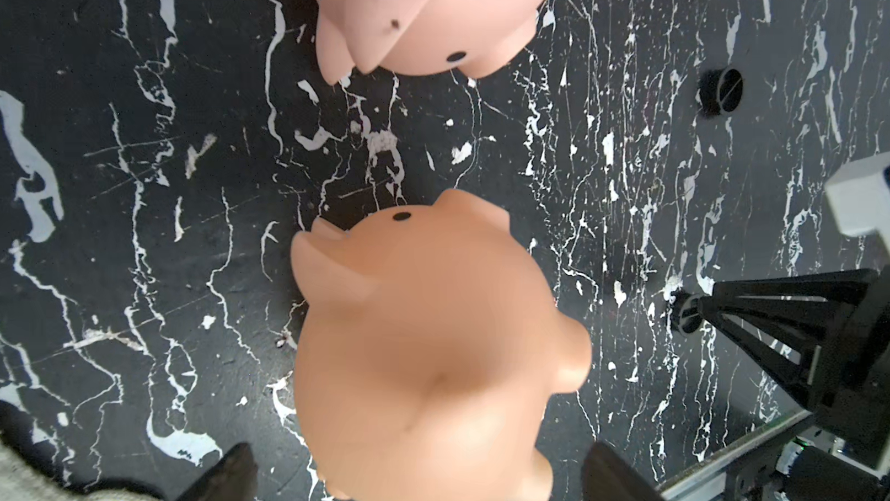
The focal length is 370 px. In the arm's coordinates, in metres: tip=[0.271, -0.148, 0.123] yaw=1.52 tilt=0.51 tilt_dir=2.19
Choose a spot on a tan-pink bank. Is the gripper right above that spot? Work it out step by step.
Tan-pink bank: pixel (440, 347)
Going straight down, the gripper lands at: (401, 429)
Offset right in the image ~ 0.013 m
Offset up in the image ~ 0.022 m
Image right, in the arm's axes = (cos(yaw), sin(yaw)) = (cos(1.52), sin(1.52)) = (0.051, 0.999)
Image up, in the arm's axes = (-sin(yaw), cos(yaw)) = (-0.999, 0.051)
Move = offset right * image right + offset up * image up = 0.013 * (0.051, 0.999) + 0.022 * (-0.999, 0.051) = (-0.021, 0.014) m
Target = tip + move = (0.271, -0.148) + (-0.021, 0.014) = (0.250, -0.134) m
Length of the move = sqrt((-0.021)**2 + 0.014**2) = 0.025 m
Lined up (within 0.02 m)? 0.025 >= 0.02, so no
